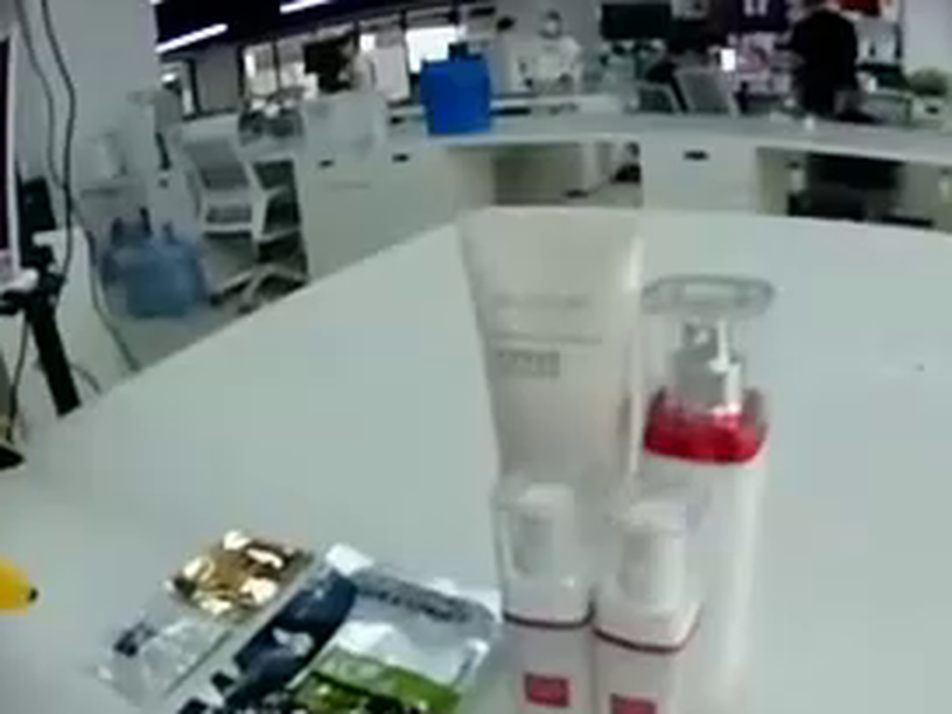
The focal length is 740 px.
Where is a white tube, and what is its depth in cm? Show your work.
Position in the image: (551, 267)
Opposite edges: (484, 357), (631, 357)
Size in pixels = 631 − 484 = 147 px
Actual size ≈ 4.8 cm
Depth = focal length × actual size ÷ size in pixels = 740 × 4.8 ÷ 147 = 24.2 cm
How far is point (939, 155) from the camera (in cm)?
206.6
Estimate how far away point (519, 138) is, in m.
2.65
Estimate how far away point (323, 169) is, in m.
2.86
